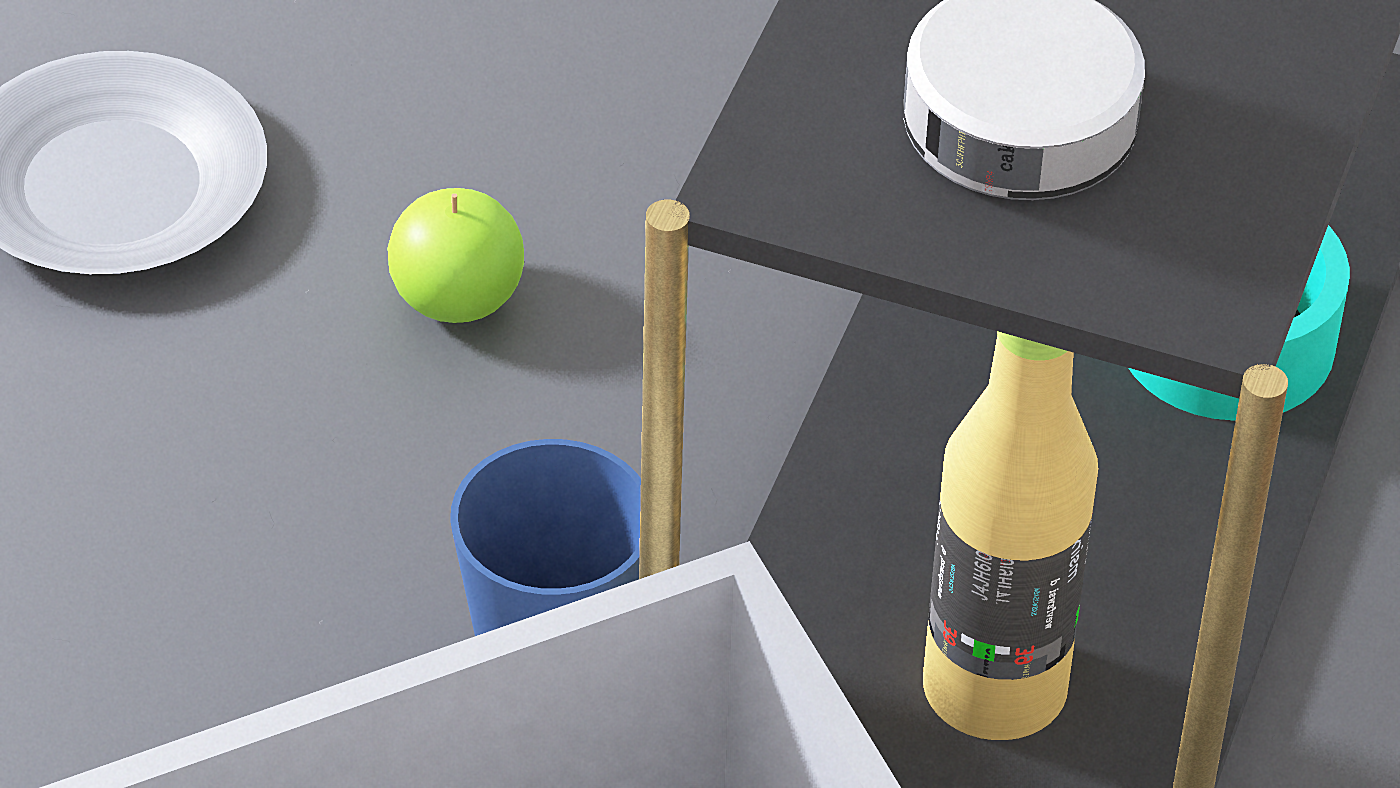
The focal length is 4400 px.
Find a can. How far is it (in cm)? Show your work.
Location: (1023, 94)
Opposite edges: (904, 100), (1141, 100)
Apparent span = 1141 - 904 = 237 px
Actual span ≈ 8.4 cm
Distance from the camera = focal length × actual span / apparent span = 4400 × 8.4 / 237 = 155.9 cm
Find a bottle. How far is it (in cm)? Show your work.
Location: (1011, 548)
Opposite edges: (937, 528), (1087, 547)
Apparent span = √((1087 - 937)² + (547 - 528)²) = 151 px
Actual span ≈ 5.9 cm
Distance from the camera = focal length × actual span / apparent span = 4400 × 5.9 / 151 = 171.9 cm
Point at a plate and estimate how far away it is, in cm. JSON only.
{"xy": [123, 161], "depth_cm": 201.4}
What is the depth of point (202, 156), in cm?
201.5
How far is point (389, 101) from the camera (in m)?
2.05
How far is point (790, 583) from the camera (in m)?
1.85
